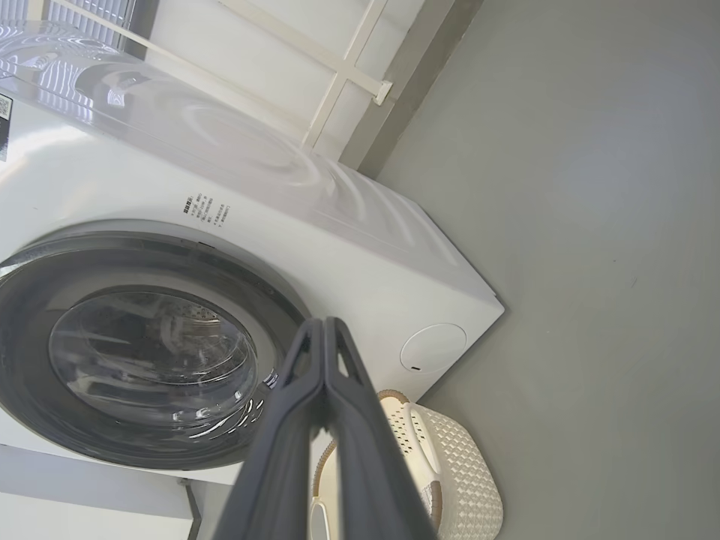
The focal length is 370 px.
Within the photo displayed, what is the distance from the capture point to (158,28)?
0.90m

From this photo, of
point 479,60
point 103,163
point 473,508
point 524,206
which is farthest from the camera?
point 479,60

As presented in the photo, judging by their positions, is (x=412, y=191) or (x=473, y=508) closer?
(x=473, y=508)

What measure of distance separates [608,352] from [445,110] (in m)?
0.70

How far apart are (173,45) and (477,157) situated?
0.84 m

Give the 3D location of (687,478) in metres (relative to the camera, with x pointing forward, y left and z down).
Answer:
(0.366, -0.301, 0.192)

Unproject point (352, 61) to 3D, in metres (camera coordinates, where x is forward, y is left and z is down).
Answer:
(1.074, 0.024, -0.607)

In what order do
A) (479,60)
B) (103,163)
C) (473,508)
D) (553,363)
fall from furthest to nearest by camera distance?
1. (479,60)
2. (553,363)
3. (473,508)
4. (103,163)

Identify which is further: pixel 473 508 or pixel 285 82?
pixel 285 82

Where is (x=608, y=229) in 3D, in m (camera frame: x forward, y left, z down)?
(0.510, -0.314, -0.051)

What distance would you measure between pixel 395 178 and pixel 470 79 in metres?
0.29

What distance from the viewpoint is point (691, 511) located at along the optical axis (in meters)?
0.35

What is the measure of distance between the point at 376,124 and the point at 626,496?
100.2 cm

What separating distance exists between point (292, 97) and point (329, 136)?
0.16 meters

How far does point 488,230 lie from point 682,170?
27.7cm

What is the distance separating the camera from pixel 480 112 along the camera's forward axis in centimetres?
82.7

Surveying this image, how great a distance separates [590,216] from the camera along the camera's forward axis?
0.54 m

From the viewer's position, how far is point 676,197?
17.93 inches

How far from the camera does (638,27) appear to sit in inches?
22.09

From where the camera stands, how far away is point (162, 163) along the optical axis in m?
0.34

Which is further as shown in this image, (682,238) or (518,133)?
(518,133)

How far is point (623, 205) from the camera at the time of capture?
1.651ft

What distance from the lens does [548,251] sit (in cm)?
57.4
